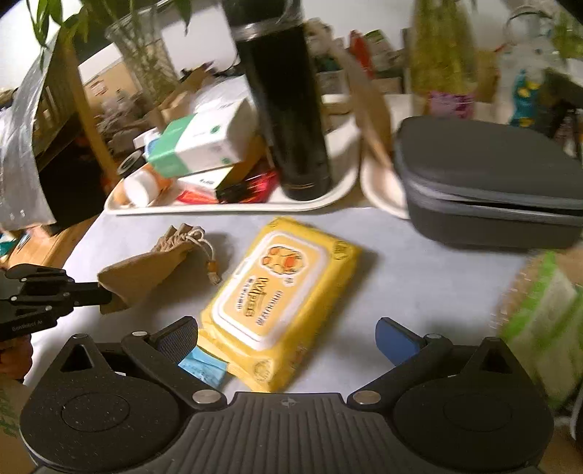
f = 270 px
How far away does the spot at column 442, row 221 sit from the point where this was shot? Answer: The z-distance from the camera to the spot at column 442, row 221 is 18.5 cm.
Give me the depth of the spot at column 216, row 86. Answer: Seen from the camera, the spot at column 216, row 86 lies at a depth of 41.0 cm.
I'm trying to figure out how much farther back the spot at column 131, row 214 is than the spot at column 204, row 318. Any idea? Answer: With the spot at column 204, row 318 set to zero depth, the spot at column 131, row 214 sits at 16.9 cm.
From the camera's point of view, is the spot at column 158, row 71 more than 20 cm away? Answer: yes
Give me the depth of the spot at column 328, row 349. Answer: The distance between the lens and the spot at column 328, row 349 is 20.2 cm.
